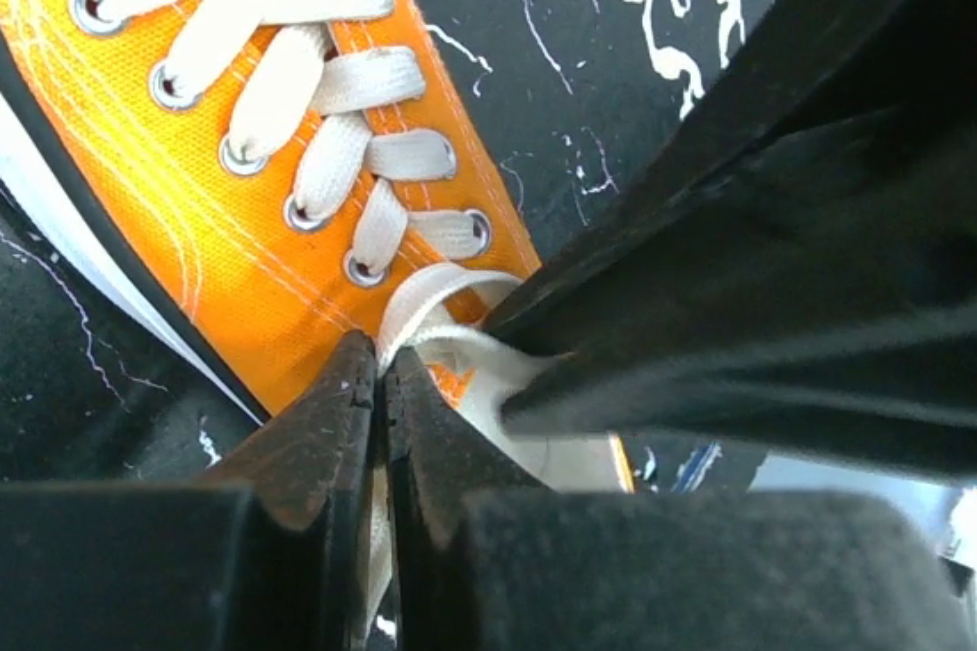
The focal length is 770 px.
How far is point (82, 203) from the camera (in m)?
0.135
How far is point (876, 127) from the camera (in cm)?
9.5
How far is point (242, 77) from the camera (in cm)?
13.4
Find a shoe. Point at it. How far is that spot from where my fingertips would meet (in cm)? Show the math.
Where the fingertips would meet: pixel (377, 351), depth ~ 14.9 cm
Shoe: pixel (161, 25), depth ~ 12.6 cm
Forward = object depth - fingertip depth = 12.6 - 14.9 = -2.3 cm
Right of the fingertips ~ -3.5 cm
Down from the fingertips ~ -5.6 cm
Distance = sqrt(forward**2 + right**2 + down**2) = sqrt((-2.3)**2 + (-3.5)**2 + (-5.6)**2) = 7.0 cm
